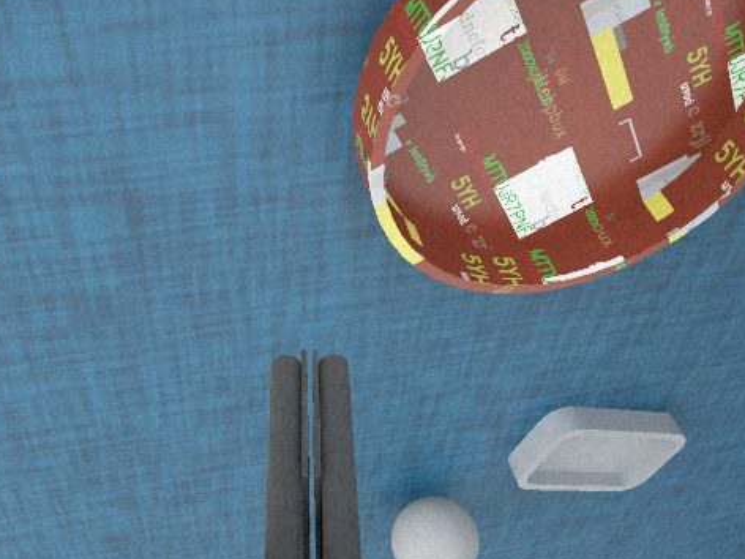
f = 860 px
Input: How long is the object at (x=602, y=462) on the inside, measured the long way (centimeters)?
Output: 7 cm
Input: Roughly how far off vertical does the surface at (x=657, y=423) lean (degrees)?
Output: 0 deg
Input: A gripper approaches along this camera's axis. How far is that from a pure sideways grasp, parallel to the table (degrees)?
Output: 41 deg
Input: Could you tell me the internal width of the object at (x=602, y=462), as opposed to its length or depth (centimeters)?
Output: 4 cm
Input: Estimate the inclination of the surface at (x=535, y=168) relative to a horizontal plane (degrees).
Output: 0 deg
